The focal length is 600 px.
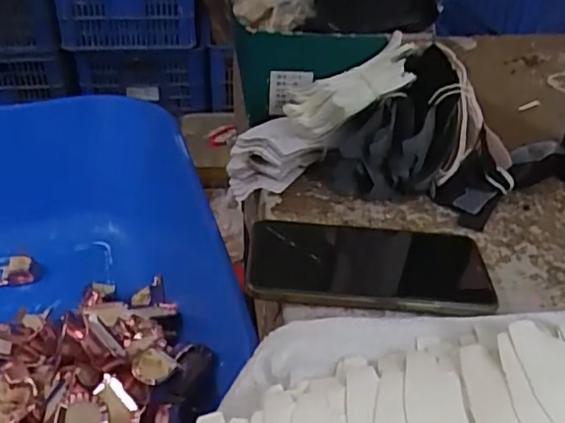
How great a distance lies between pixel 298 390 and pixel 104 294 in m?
0.43

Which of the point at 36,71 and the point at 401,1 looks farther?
the point at 36,71

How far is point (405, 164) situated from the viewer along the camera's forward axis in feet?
1.58

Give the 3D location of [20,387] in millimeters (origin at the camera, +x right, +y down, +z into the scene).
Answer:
(-230, 155, 524)

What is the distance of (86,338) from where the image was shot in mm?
471

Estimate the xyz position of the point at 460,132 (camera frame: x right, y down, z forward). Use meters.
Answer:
(0.151, -0.067, 0.509)

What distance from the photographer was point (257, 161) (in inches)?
19.66

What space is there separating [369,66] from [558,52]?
457 millimetres

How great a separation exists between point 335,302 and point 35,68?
5.098 feet

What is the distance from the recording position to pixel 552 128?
682mm

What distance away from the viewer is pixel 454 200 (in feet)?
1.63

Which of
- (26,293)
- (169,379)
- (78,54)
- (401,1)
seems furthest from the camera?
(78,54)

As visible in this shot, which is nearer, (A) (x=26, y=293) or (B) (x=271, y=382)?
(B) (x=271, y=382)

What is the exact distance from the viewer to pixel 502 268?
17.19 inches

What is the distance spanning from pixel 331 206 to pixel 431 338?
16.0cm

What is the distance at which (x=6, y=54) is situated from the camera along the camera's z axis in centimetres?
165.8

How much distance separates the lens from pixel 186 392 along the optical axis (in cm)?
49.5

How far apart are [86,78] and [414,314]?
1.57m

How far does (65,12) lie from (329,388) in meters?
1.50

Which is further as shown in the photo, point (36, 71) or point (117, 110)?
point (36, 71)

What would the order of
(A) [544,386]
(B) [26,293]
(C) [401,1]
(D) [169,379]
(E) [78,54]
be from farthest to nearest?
1. (E) [78,54]
2. (B) [26,293]
3. (C) [401,1]
4. (D) [169,379]
5. (A) [544,386]

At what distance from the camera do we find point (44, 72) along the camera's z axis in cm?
166.9

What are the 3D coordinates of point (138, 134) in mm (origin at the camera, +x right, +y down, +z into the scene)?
(-185, -99, 768)
